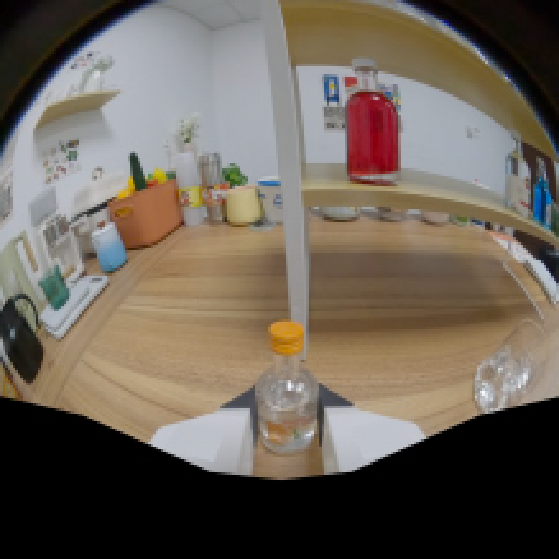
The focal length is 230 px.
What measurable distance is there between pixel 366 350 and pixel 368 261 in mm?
191

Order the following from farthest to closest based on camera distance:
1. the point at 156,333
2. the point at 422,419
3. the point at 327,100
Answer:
the point at 327,100 → the point at 156,333 → the point at 422,419

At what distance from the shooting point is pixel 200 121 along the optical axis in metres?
1.294

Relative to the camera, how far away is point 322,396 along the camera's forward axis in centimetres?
10.8

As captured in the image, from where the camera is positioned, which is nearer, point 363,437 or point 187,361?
point 363,437

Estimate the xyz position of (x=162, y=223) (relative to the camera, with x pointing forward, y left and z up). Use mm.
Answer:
(522, 312, 149)

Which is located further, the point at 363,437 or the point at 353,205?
the point at 353,205

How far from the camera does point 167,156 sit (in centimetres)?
101.4

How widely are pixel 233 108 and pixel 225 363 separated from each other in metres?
2.047

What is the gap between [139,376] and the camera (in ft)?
0.643

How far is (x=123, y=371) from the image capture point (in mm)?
199

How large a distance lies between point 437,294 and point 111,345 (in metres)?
0.470

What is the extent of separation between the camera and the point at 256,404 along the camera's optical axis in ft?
0.349

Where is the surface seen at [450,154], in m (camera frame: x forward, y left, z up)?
(1.371, -1.646, 1.211)

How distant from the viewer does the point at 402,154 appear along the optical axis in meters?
1.519

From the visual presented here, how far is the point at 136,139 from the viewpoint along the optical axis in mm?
729

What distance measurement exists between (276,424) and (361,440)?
5.2 centimetres

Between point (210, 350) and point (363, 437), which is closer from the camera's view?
point (363, 437)

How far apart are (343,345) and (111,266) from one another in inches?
20.24

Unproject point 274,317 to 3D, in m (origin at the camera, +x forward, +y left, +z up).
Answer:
(0.266, 0.006, -0.046)

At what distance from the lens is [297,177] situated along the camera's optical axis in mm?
113

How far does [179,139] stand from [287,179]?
137.2cm

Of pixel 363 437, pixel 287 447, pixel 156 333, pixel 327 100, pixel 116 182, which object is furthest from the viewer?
pixel 327 100
